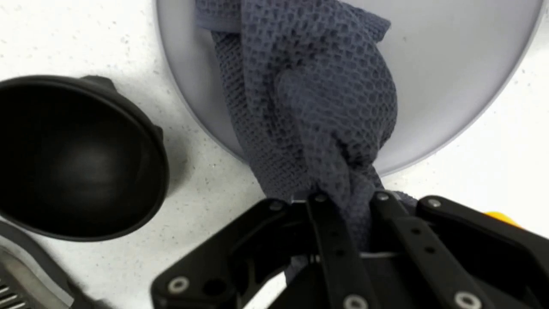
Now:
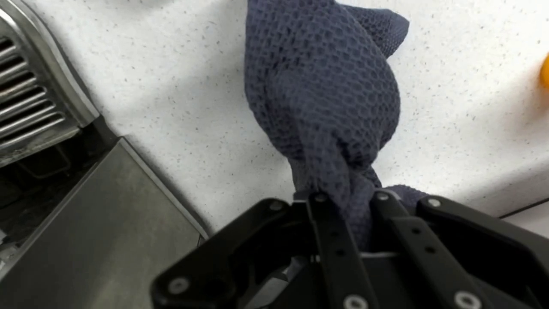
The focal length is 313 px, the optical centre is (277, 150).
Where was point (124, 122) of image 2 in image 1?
[97, 292]
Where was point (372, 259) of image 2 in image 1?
on the gripper
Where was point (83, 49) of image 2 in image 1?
[60, 249]
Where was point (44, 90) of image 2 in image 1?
[25, 302]
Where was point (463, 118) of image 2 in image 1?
hidden
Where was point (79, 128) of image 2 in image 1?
out of view
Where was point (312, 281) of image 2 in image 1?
on the gripper
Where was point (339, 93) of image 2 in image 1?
moved
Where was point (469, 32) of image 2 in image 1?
hidden
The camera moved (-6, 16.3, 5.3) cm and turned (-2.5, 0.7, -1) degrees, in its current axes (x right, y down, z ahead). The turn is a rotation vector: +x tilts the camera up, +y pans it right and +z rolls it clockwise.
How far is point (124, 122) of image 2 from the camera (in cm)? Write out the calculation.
In image 1: (97, 292)
Lens distortion: small
Without the rotation = (97, 292) rotated by (2.5, -0.7, 1) degrees = (93, 274)
Parallax in y = 274 - 122 = 152 px
Pixels from centre = 274 - 150 = 124 px
Depth = (focal length × move down - pixels from centre × move ahead) / parallax = (313 × 16.3 - 124 × 5.3) / 152 = (5101.9 - 657.2) / 152 = 4444.7 / 152 = 29.2 cm
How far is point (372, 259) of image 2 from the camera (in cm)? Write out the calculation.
In image 1: it moves with the camera, so can't triangulate
Depth ≈ 9.4 cm
